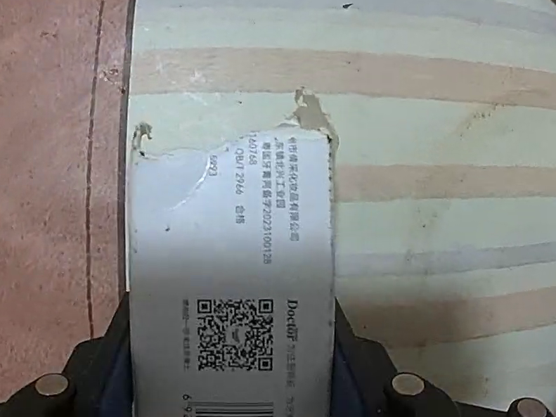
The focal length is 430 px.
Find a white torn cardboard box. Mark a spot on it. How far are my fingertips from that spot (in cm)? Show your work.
Where the fingertips would meet: at (225, 301), depth ≈ 13.1 cm
White torn cardboard box: at (230, 275), depth ≈ 9.3 cm
Forward = object depth - fingertip depth = 9.3 - 13.1 = -3.8 cm
Right of the fingertips ≈ 0.1 cm
Down from the fingertips ≈ -1.6 cm
Distance = √(forward² + right² + down²) = √((-3.8)² + 0.1² + (-1.6)²) = 4.1 cm
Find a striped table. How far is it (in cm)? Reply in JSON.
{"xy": [401, 50], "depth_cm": 13.0}
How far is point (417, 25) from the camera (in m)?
0.131
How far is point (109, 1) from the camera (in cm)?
13.4
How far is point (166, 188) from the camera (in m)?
0.095
